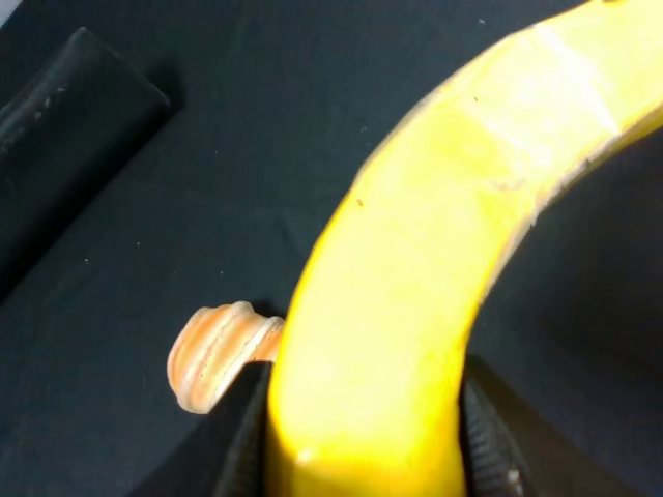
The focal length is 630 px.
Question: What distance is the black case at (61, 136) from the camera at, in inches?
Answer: about 13.0 inches

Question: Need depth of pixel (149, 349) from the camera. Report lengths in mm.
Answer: about 352 millimetres

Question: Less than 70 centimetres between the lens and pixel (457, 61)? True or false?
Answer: true

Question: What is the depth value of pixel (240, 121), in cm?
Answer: about 36.4 centimetres

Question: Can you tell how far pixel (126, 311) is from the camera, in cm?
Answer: about 35.9 centimetres

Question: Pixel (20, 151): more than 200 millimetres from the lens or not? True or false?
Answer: true

